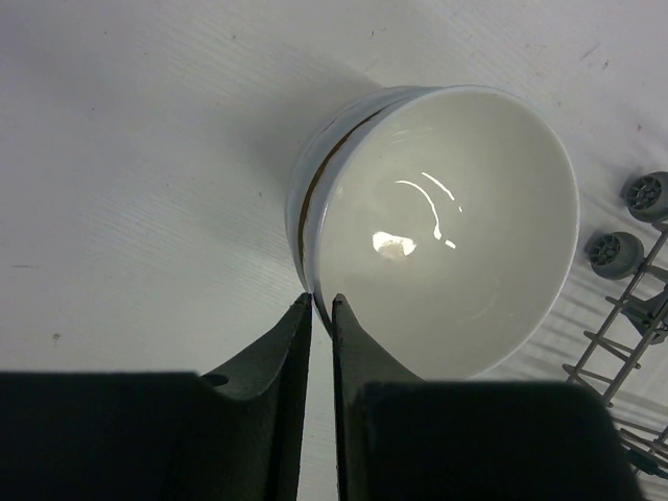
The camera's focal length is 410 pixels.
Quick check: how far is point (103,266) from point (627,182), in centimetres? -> 36.0 cm
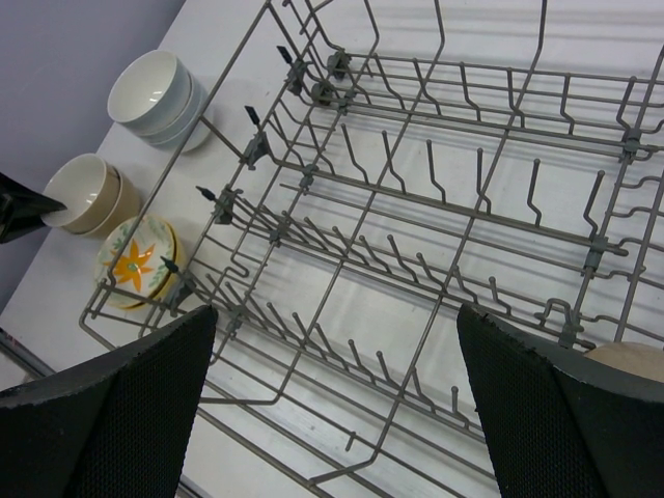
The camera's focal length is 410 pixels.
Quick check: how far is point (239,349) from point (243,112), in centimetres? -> 34.6 cm
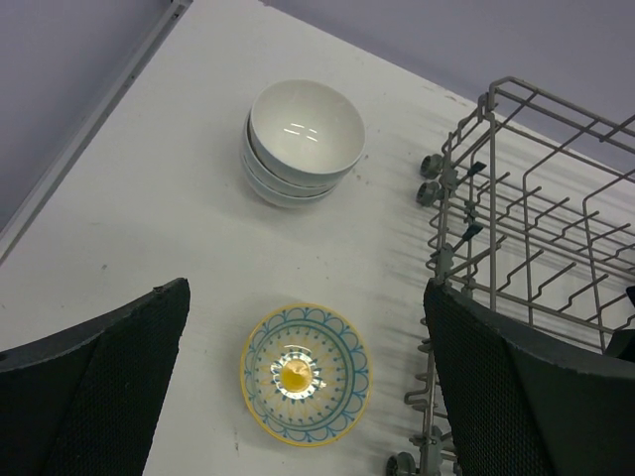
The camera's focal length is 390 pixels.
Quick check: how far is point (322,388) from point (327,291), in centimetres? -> 10.9 cm
